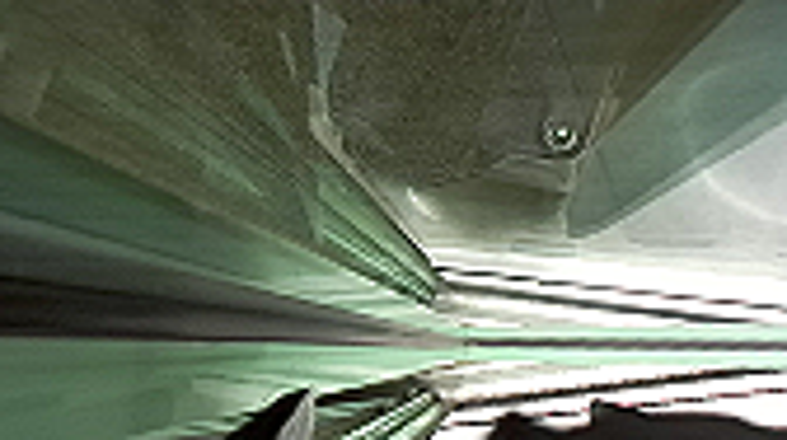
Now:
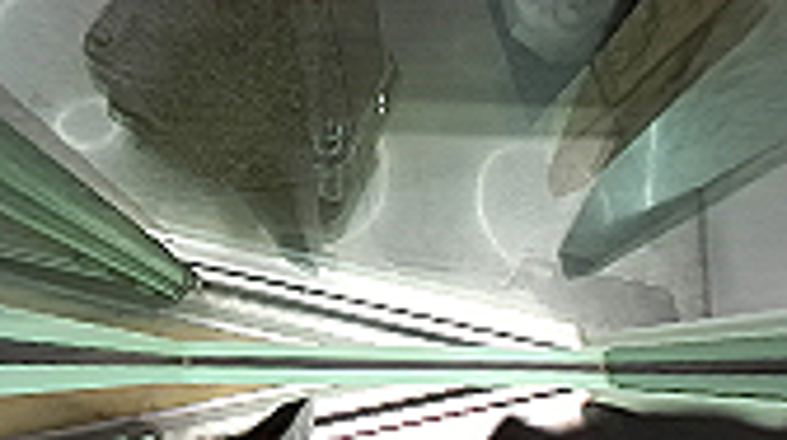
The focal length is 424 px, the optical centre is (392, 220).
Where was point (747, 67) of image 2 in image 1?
out of view
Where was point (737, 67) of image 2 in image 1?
out of view
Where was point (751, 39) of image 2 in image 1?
out of view
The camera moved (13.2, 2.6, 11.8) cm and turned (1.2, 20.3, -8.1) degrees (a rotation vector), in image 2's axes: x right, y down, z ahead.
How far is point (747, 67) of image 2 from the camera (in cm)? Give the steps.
Same point in image 1: out of view, so can't triangulate
Depth by eye ~ 17.6 cm
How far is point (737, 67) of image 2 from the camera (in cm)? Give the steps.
Same point in image 1: out of view, so can't triangulate
Depth by eye ~ 17.7 cm
